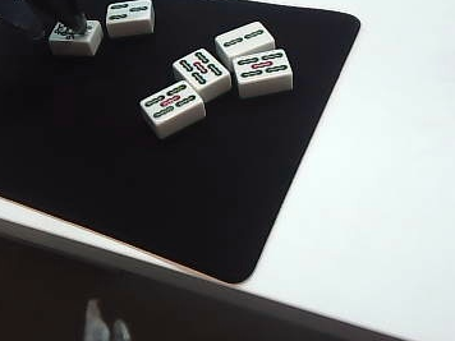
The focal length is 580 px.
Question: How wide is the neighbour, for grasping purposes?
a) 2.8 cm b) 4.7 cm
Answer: b

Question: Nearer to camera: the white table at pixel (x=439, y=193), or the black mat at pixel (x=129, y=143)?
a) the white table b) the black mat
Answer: a

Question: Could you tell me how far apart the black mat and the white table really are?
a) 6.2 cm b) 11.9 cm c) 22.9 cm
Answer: c

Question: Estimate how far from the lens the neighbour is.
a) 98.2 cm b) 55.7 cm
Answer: b

